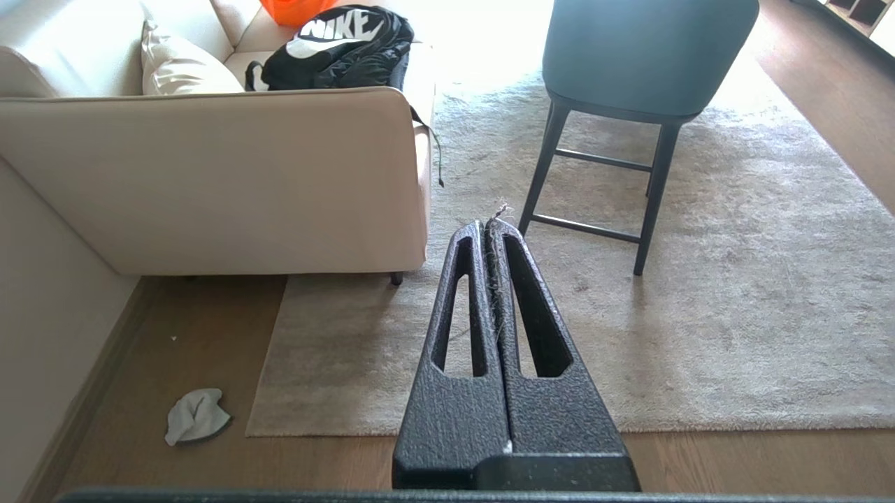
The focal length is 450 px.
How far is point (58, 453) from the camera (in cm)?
104.2
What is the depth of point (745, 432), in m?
1.066
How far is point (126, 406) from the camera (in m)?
1.148
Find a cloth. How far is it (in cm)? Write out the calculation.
Location: (197, 416)
Edge pixels: (186, 395), (202, 439)
Apparent span = √((202 − 186)² + (439 − 395)²) = 47 px
Real span ≈ 11.7 cm
Distance = focal length × real span / apparent span = 450 × 11.7 / 47 = 112.0 cm
